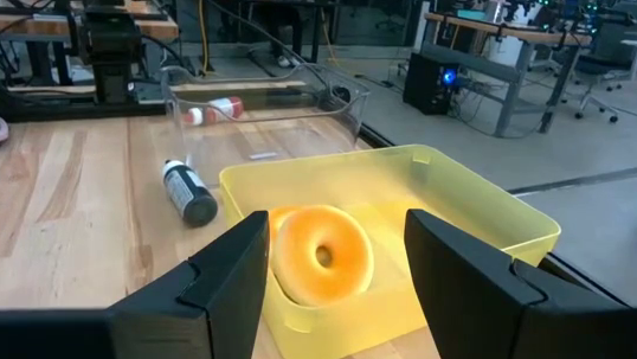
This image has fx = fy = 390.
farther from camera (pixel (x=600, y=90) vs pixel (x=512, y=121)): pixel (x=600, y=90)
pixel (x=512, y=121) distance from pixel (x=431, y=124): 0.9 meters
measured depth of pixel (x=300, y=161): 0.4 meters
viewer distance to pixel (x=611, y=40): 3.2 meters
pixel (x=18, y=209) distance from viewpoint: 0.4 meters
